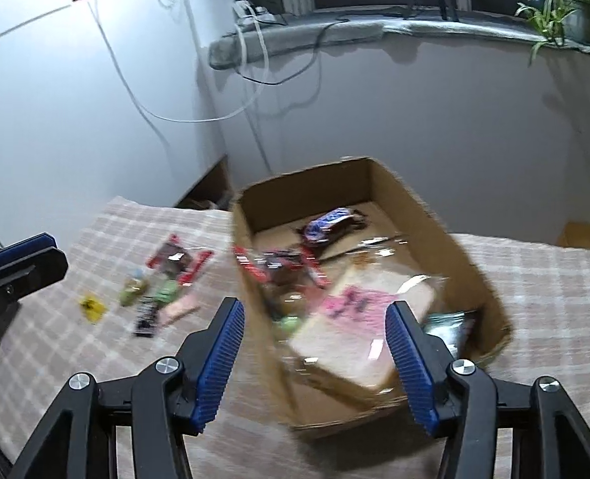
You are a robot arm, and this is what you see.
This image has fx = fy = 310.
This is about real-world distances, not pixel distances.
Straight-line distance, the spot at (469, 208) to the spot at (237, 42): 691mm.
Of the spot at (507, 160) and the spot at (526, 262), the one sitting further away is the spot at (507, 160).
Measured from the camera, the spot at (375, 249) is 319mm away.
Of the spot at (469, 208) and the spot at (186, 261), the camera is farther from the spot at (469, 208).
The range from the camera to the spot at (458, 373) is 70mm.
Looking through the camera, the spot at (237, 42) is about 609mm away.
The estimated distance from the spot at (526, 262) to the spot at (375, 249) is 171mm.
